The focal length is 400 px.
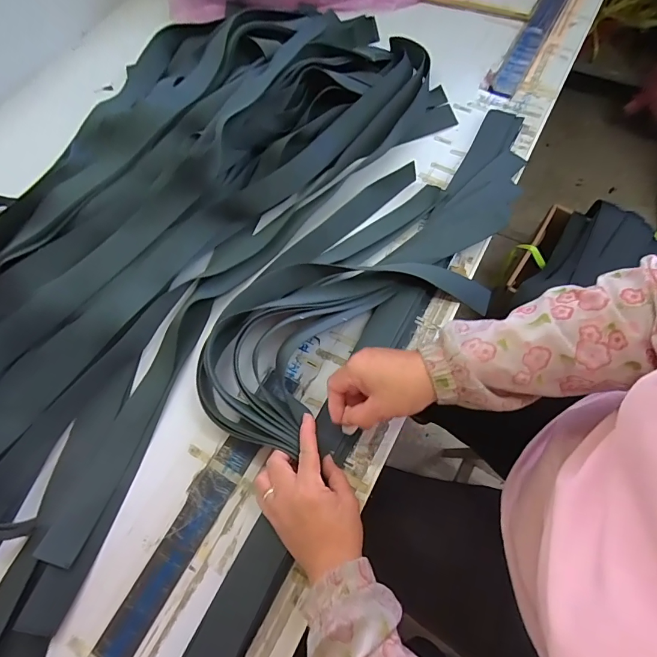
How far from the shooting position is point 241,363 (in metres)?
0.475

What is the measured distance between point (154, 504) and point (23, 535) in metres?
0.136

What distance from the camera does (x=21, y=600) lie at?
381mm

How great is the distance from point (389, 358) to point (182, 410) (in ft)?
0.885

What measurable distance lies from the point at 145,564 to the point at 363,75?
712 mm

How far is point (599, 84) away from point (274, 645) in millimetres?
2036

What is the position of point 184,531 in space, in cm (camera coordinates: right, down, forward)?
(-15.5, 21.8, 42.6)

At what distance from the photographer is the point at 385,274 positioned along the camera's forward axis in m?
0.502

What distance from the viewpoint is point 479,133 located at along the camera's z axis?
0.629 meters

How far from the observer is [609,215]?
3.434ft

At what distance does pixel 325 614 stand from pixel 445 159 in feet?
1.993

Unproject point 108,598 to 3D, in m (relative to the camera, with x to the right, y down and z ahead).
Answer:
(-0.223, 0.274, 0.403)

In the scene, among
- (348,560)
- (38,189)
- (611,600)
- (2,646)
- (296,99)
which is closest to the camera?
(611,600)

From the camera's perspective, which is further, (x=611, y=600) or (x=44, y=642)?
(x=44, y=642)

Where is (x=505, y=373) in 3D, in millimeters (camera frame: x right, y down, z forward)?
(153, 39, 342)

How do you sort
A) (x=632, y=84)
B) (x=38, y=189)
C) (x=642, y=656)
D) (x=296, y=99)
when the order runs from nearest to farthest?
(x=642, y=656)
(x=38, y=189)
(x=296, y=99)
(x=632, y=84)

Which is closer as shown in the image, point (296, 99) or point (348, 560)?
point (348, 560)

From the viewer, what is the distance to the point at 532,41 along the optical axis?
719 mm

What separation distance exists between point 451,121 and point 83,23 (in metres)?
0.796

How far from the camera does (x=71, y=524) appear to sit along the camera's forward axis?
42.1 cm

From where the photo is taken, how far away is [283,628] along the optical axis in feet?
1.272

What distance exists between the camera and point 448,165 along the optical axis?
616 mm
